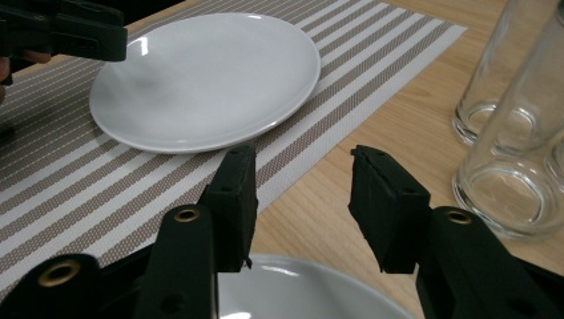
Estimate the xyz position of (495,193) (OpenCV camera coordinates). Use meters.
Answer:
(0.108, 0.017, 0.144)

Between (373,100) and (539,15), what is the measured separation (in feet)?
0.378

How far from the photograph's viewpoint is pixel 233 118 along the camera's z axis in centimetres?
22.9

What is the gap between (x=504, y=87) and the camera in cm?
16.5

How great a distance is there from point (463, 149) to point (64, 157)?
0.297m

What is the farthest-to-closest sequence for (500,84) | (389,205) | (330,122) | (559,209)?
(330,122) → (500,84) → (559,209) → (389,205)

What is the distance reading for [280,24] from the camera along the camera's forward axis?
29.5 centimetres

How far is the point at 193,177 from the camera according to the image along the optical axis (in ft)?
0.664

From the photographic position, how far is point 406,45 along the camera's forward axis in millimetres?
288

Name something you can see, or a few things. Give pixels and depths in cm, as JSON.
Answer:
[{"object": "white plate", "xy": [206, 73], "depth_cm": 27.2}]

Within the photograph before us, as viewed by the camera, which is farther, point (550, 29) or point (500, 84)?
point (500, 84)

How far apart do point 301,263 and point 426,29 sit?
0.291 m

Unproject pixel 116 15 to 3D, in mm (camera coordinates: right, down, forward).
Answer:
(-129, -113, 225)

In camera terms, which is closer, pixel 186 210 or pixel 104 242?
pixel 186 210

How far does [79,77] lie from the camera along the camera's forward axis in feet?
0.967

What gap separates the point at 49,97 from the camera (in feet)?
0.906

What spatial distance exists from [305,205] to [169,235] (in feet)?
0.409

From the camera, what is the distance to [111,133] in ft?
0.690
